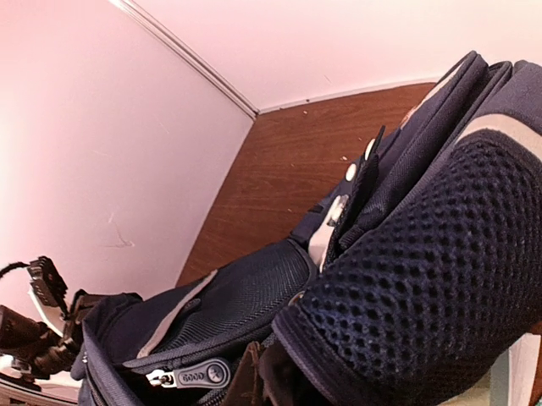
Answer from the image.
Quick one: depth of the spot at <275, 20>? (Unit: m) approx. 0.515 m
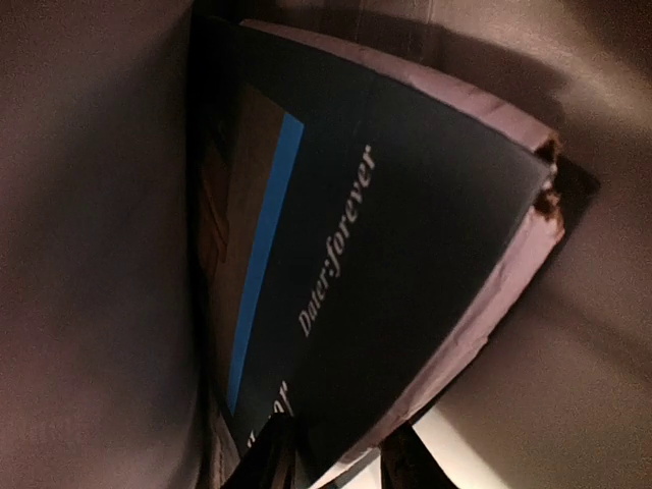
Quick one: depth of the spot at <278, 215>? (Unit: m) approx. 0.093 m
